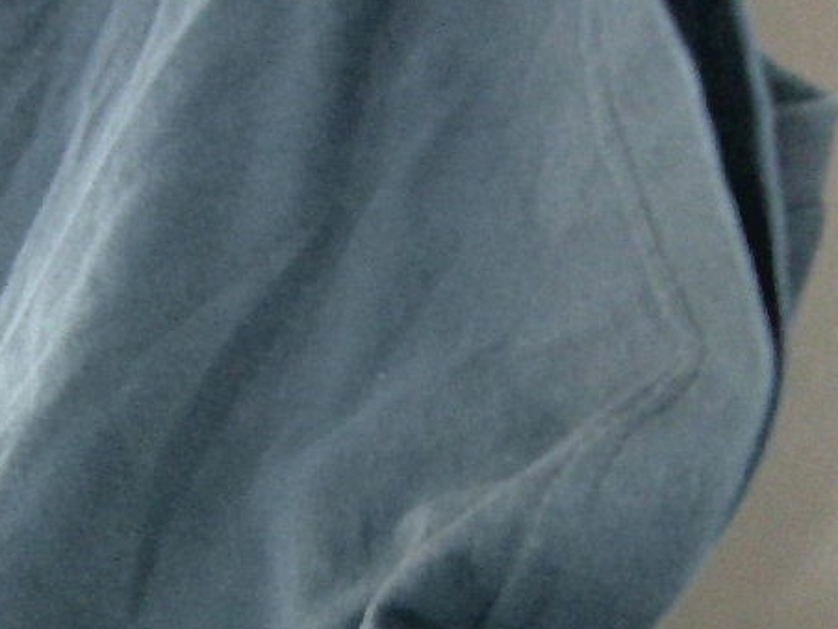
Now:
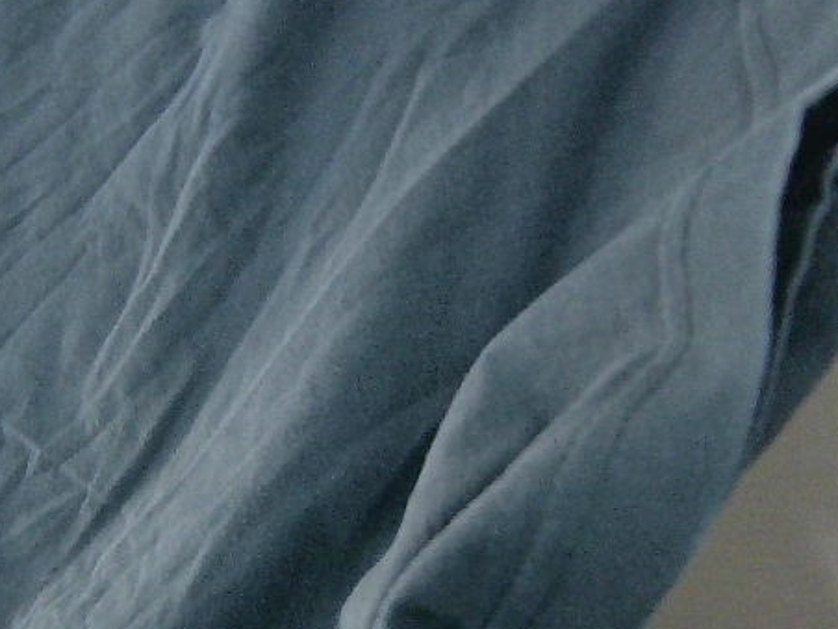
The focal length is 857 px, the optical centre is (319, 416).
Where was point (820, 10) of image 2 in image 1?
out of view
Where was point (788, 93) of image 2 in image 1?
out of view
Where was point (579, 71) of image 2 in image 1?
out of view
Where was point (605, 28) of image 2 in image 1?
out of view
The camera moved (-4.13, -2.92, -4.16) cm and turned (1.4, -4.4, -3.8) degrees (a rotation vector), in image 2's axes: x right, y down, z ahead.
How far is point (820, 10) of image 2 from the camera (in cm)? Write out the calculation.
Same point in image 1: out of view, so can't triangulate
Depth ≈ 21.5 cm
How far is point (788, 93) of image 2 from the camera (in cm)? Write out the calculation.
Same point in image 1: out of view, so can't triangulate
Depth ≈ 21.2 cm
